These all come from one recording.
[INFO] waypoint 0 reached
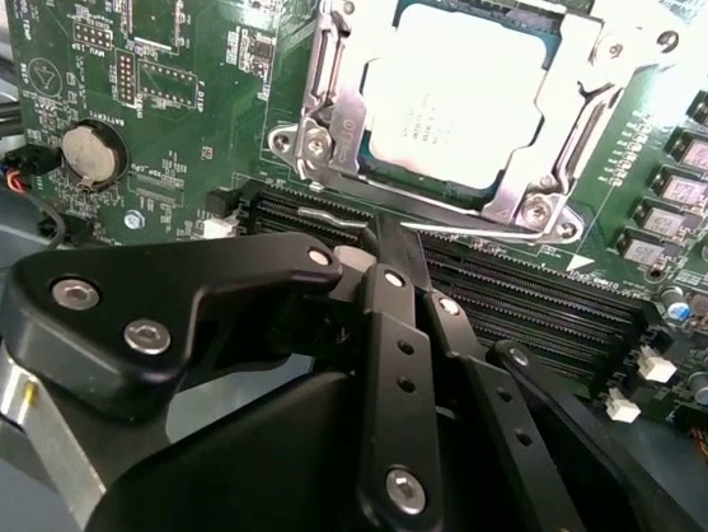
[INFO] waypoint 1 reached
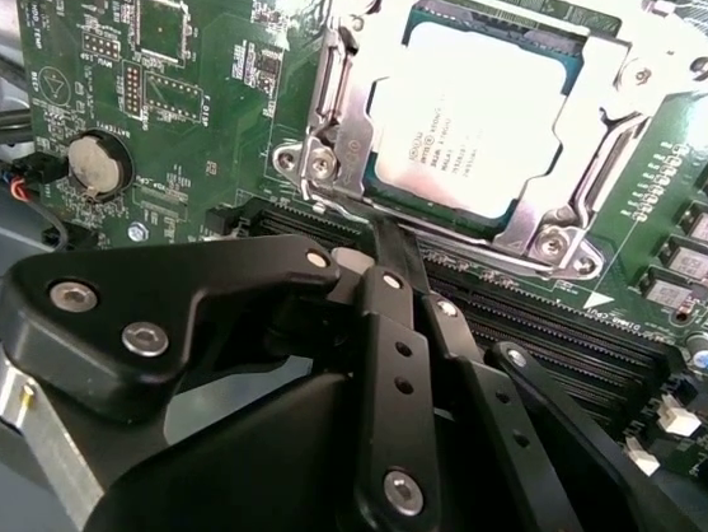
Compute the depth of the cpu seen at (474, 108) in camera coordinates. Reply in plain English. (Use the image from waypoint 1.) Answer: Roughly 5.0 inches from the viewpoint.
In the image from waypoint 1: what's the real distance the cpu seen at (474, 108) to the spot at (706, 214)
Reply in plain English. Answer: Somewhere around 2.5 inches.
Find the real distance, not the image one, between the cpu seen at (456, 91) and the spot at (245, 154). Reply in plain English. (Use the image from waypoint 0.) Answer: I'd say 2.8 inches.
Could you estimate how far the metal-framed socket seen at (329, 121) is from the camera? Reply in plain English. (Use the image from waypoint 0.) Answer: The camera is 6.0 inches from the metal-framed socket seen at (329, 121).
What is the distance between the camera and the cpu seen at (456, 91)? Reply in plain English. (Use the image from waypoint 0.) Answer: Its depth is about 5.4 inches.
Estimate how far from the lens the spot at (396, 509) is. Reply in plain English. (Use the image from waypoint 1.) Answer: About 2.4 inches from the camera.
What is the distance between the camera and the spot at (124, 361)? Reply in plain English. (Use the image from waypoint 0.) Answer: Estimated at 2.6 inches.
